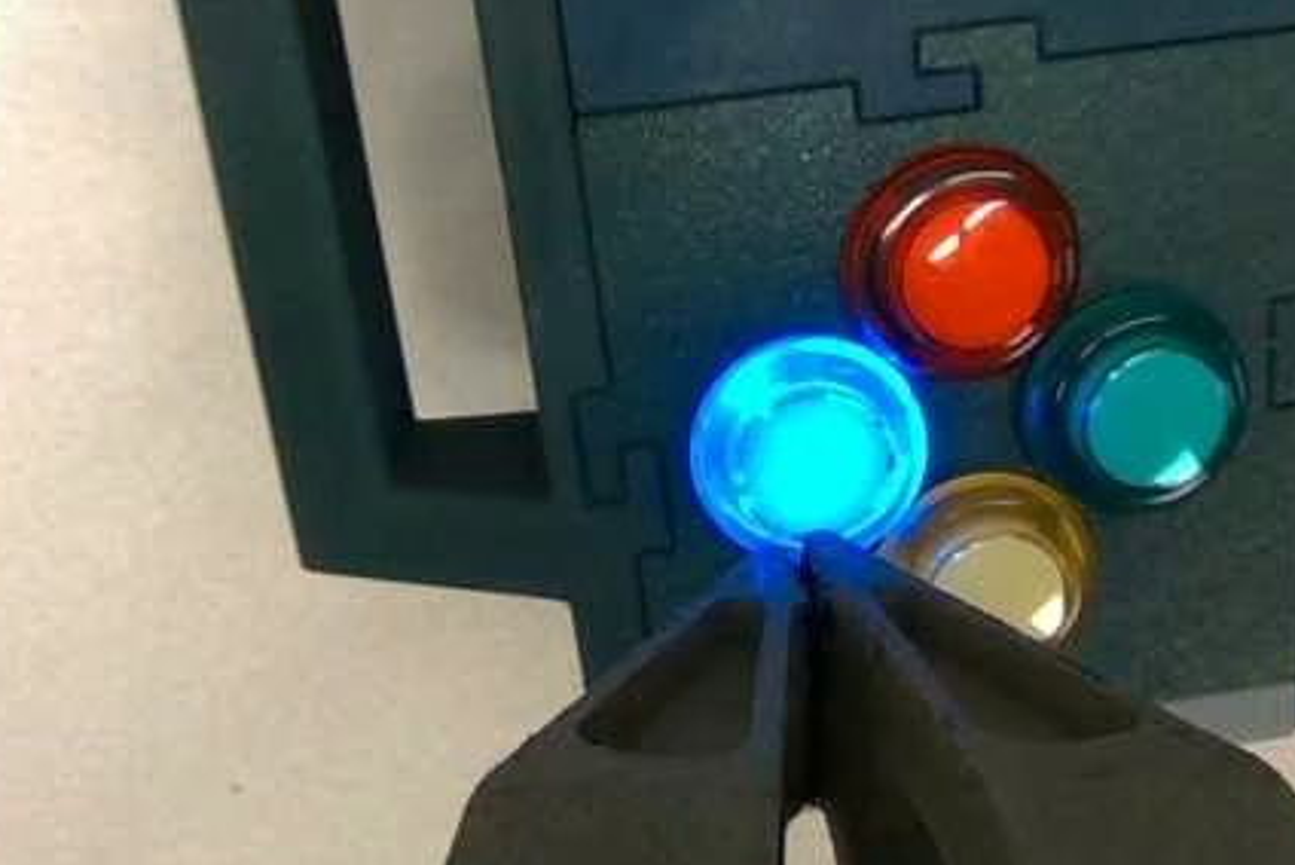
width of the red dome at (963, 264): 0.030 m
